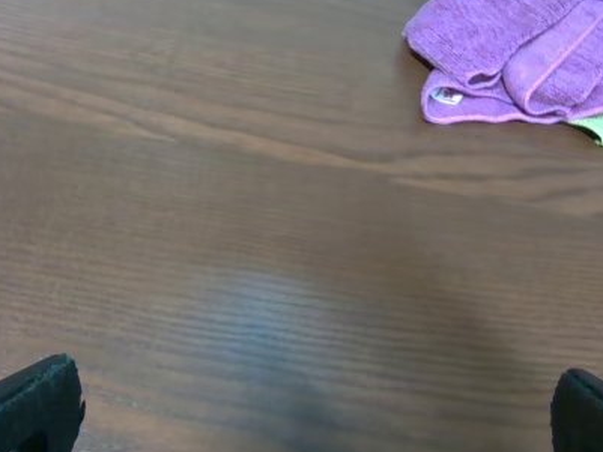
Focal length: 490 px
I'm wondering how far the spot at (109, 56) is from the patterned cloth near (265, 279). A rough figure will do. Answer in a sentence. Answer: I don't see the patterned cloth anywhere in the frame.
More than 30 in between the camera and the spot at (373, 14)? True or false? Answer: False.
Estimate how far from the lens the purple cloth is. A rough figure will do. Answer in a sentence. Answer: Seen from the camera, the purple cloth lies at a depth of 15 in.
